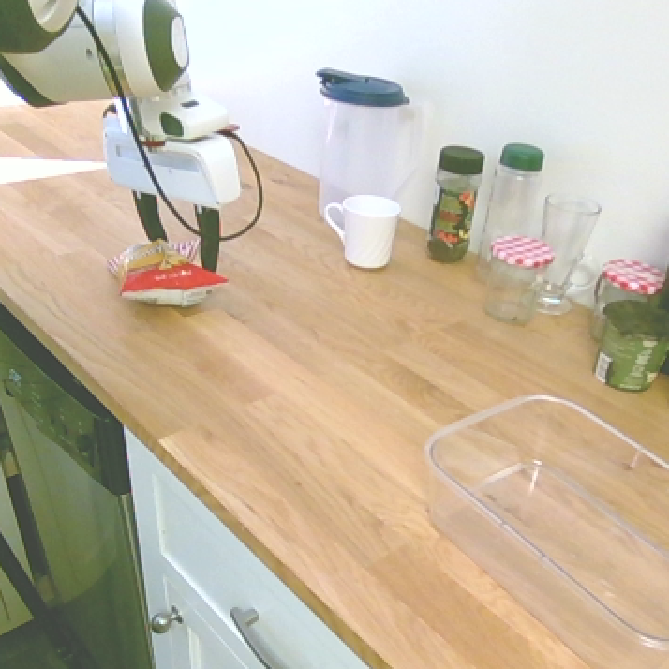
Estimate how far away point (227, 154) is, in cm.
82.3
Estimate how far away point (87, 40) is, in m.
0.677
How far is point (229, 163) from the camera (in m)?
0.828
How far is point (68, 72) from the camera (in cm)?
69.2
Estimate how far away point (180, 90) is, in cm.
80.5
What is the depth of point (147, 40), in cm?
68.0
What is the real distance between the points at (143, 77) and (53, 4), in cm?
37.5
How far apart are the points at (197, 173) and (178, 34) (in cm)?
14.7
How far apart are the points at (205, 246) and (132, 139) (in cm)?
14.6
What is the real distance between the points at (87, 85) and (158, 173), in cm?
16.6
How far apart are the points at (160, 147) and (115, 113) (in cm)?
10.1
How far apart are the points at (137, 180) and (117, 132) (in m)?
0.058
